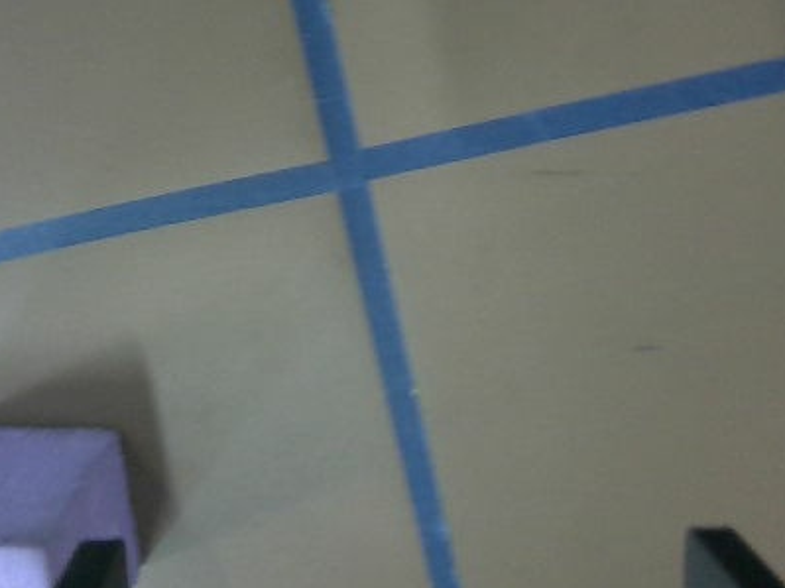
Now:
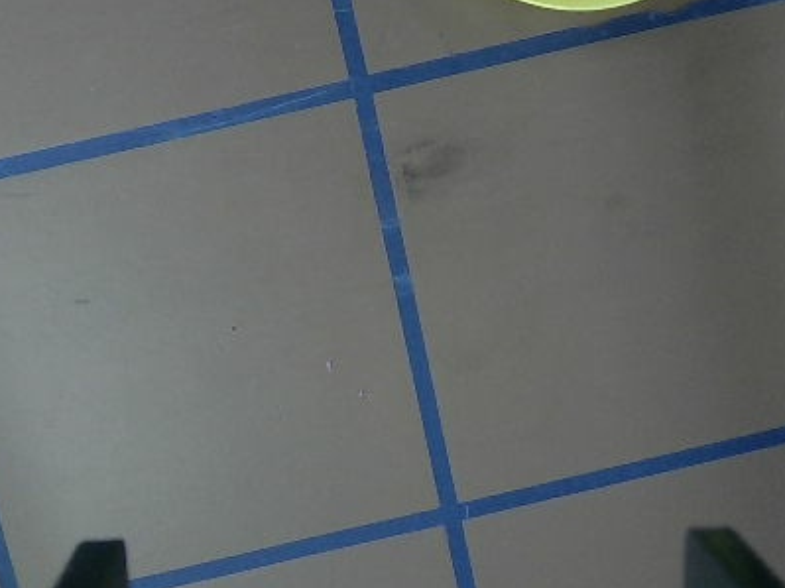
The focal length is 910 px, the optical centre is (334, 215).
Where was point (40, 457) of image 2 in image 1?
[549, 568]
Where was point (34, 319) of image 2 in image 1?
[564, 374]
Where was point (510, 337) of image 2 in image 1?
out of view
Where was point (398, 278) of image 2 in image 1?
out of view
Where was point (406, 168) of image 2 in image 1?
out of view
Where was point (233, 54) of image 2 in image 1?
out of view
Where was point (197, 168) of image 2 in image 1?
out of view
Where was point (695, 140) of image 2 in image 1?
out of view
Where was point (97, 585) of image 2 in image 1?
on the gripper
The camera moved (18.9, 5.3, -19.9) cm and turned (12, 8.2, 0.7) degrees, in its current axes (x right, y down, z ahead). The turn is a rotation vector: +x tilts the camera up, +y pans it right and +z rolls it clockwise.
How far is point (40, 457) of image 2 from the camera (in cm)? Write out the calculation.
In image 1: (549, 568)
Lens distortion: small
Corrected for the turn = (549, 568) rotated by (-12, -8.2, -0.7) degrees = (437, 796)
Disparity in x = 437 - 40 = 397 px
Pixels from centre = 437 - 334 = 103 px
Depth = (focal length * move right - pixels from centre * move ahead) / disparity = (910 * 18.9 - 103 * (-19.9)) / 397 = (17199 - (-2049.7)) / 397 = 19248.7 / 397 = 48.5 cm
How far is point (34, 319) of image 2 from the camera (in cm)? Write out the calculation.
In image 1: (564, 374)
Lens distortion: small
Corrected for the turn = (564, 374) rotated by (-12, -8.2, -0.7) degrees = (442, 572)
Disparity in x = 442 - 34 = 408 px
Pixels from centre = 442 - 334 = 108 px
Depth = (focal length * move right - pixels from centre * move ahead) / disparity = (910 * 18.9 - 108 * (-19.9)) / 408 = (17199 - (-2149.2)) / 408 = 19348.2 / 408 = 47.4 cm
